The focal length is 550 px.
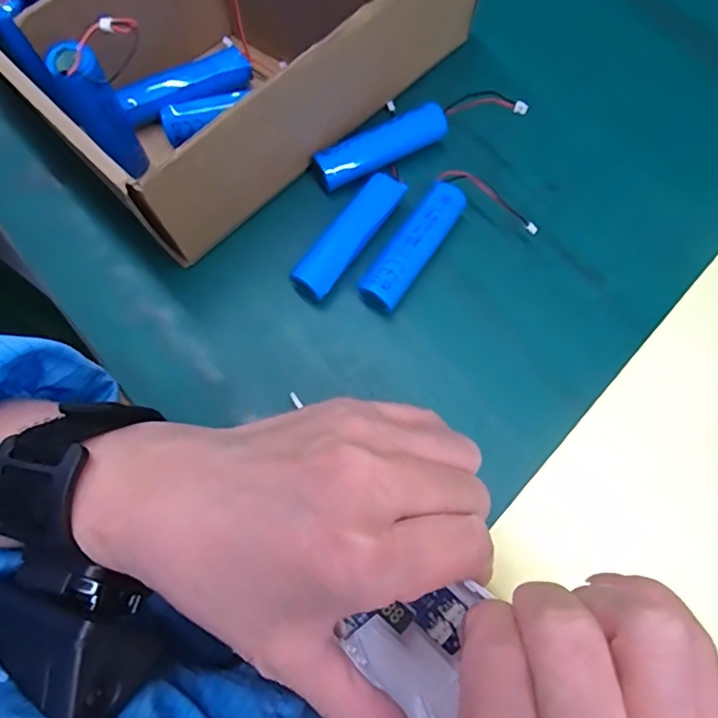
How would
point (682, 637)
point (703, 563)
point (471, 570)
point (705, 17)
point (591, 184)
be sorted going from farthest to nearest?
point (705, 17)
point (591, 184)
point (703, 563)
point (471, 570)
point (682, 637)

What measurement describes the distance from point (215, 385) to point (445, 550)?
136 mm

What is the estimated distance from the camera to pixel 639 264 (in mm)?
268

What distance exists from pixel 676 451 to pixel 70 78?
300 millimetres

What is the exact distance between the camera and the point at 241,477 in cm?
16.9

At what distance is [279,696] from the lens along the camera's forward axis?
0.24m

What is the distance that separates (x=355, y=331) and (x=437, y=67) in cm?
15.2

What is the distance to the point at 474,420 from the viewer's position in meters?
0.25

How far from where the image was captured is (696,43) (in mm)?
308

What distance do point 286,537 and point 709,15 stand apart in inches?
14.60

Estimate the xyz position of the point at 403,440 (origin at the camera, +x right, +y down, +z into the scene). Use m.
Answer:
(0.014, 0.026, 0.178)

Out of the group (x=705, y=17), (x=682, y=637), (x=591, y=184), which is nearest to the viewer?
(x=682, y=637)

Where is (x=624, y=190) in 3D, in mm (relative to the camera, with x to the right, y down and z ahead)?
(137, -87, 284)

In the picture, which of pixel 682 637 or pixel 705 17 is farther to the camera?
pixel 705 17

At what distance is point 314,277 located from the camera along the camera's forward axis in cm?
25.1

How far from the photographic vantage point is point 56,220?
0.27 m

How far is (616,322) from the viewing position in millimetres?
258

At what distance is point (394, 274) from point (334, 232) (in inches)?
1.37

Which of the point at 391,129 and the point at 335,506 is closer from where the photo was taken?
the point at 335,506

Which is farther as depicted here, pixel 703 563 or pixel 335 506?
pixel 703 563

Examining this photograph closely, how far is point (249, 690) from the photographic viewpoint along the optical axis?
8.91 inches

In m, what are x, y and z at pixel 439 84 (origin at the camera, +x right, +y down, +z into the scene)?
(0.043, -0.147, 0.294)

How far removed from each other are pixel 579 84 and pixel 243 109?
197 millimetres
